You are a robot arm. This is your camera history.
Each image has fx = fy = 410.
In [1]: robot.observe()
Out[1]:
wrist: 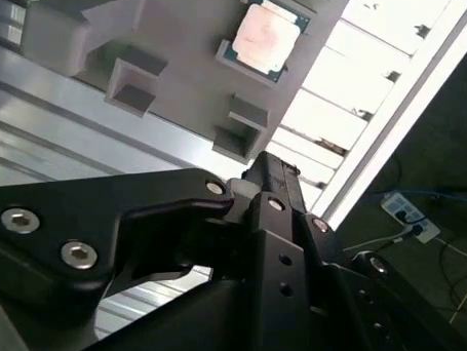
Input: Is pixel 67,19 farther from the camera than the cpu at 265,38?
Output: Nope.
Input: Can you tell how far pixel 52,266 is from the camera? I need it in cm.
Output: Around 6.6 cm.
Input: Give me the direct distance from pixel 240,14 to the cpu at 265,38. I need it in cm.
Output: Around 2.9 cm.
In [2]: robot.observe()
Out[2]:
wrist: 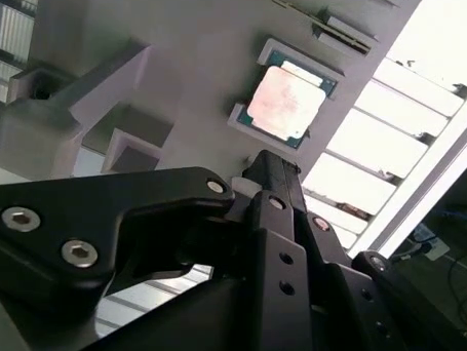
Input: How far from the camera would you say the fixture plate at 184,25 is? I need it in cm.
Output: Around 26.9 cm.
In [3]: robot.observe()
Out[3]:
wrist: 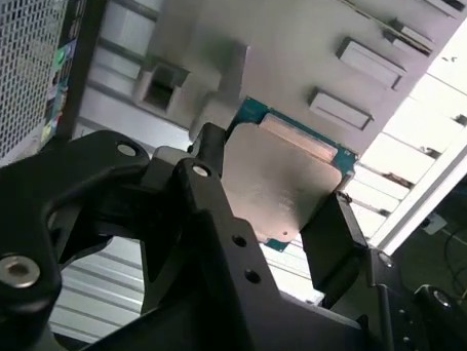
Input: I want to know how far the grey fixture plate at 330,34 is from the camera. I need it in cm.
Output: Around 33.1 cm.
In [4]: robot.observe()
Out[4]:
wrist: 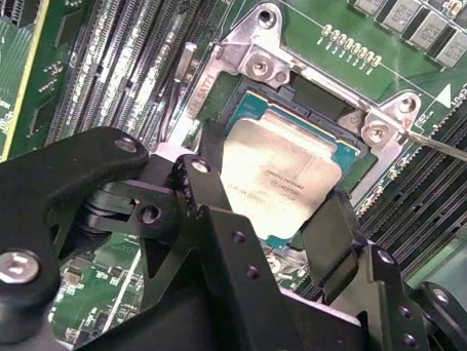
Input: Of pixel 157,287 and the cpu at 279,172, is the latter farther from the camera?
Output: Yep.
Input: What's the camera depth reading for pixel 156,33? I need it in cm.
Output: Around 13.1 cm.
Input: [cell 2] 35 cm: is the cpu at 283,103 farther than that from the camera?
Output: Nope.
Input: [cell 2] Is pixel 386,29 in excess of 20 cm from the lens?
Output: Yep.
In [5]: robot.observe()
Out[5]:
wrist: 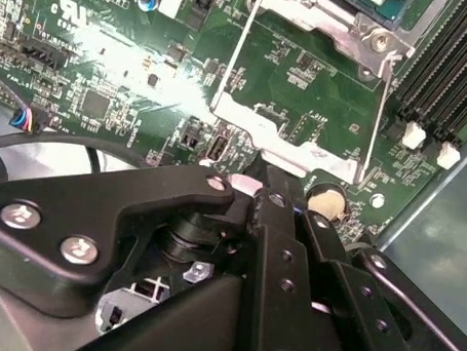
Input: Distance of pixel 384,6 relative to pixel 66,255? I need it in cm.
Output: Around 15.2 cm.
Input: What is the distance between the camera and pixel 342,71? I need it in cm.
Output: Around 18.1 cm.
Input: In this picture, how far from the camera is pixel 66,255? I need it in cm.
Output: Around 6.7 cm.
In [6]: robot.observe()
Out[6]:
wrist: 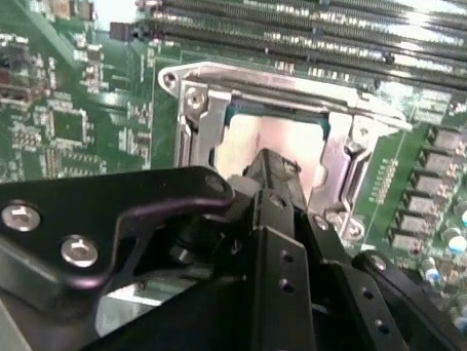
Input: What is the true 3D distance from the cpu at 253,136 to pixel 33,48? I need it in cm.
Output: Around 10.0 cm.
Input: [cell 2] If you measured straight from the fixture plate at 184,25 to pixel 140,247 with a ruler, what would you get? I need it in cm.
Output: Around 20.7 cm.
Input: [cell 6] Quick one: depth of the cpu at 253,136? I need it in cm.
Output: Around 17.4 cm.
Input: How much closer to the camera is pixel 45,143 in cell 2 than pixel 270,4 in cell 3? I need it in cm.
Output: 16.2 cm.
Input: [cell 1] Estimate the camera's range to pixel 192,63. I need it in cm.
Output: Around 34.4 cm.
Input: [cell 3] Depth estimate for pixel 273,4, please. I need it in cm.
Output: Around 32.2 cm.
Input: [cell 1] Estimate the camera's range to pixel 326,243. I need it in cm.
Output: Around 11.6 cm.
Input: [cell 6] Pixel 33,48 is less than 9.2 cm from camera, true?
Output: Nope.
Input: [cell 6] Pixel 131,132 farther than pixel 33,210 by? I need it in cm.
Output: Around 11.4 cm.
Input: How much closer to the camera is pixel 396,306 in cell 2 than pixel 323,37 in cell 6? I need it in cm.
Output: 5.6 cm.
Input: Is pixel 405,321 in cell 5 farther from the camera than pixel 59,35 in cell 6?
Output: Nope.
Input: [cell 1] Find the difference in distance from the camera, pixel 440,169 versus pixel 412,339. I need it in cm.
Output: Around 116.5 cm.
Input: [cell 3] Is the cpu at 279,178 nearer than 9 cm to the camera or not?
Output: Nope.
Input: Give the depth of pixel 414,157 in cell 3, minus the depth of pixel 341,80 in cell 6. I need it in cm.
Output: 22.8 cm.
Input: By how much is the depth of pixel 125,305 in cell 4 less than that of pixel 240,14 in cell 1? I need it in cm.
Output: 12.5 cm.
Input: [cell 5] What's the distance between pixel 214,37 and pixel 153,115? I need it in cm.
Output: Around 4.7 cm.
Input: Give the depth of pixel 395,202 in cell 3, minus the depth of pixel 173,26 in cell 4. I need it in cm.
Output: 29.0 cm.
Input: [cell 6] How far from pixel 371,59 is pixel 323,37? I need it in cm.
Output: Around 2.1 cm.
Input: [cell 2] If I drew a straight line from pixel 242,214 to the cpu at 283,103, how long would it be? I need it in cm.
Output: Around 17.0 cm.
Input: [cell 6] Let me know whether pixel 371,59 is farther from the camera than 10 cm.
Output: Yep.
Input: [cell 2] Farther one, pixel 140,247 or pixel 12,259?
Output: Pixel 140,247.
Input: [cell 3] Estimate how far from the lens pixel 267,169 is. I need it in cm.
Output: Around 14.1 cm.
